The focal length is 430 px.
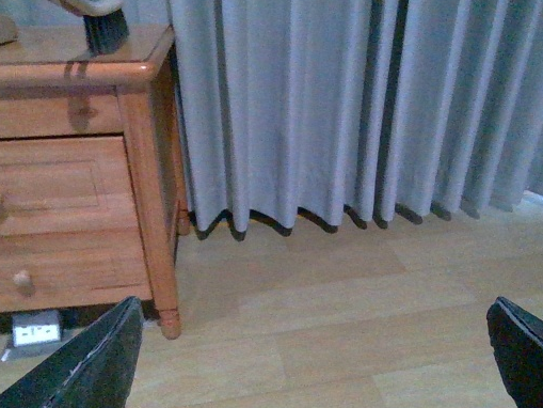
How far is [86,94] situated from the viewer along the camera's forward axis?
1.836 feet

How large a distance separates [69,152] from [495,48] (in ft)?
2.776

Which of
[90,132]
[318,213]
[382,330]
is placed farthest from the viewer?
[318,213]

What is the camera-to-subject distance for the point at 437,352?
0.789m

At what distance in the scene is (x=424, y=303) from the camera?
35.59 inches

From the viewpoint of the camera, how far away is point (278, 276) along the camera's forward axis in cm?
98.5

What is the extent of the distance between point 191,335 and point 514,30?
0.913m

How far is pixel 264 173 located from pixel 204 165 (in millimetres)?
141

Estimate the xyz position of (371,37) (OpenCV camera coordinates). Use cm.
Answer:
(20.4, -33.8, 87.0)

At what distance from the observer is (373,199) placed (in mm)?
1083

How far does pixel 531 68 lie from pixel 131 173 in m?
0.879

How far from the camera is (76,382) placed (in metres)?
0.073

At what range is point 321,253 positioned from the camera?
105.2 cm

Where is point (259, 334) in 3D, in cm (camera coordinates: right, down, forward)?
(-2.3, 25.8, 83.1)

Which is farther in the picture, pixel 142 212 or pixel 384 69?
pixel 384 69

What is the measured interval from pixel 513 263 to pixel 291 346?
607 millimetres

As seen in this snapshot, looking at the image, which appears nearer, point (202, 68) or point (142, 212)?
point (142, 212)

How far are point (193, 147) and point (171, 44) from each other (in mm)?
211

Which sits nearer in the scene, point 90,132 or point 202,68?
point 90,132

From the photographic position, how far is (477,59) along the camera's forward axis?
35.50 inches

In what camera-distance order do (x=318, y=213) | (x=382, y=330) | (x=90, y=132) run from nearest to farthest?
1. (x=90, y=132)
2. (x=382, y=330)
3. (x=318, y=213)

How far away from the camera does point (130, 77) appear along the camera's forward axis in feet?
1.771

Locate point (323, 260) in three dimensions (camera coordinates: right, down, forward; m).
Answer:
(0.128, 0.137, 1.033)
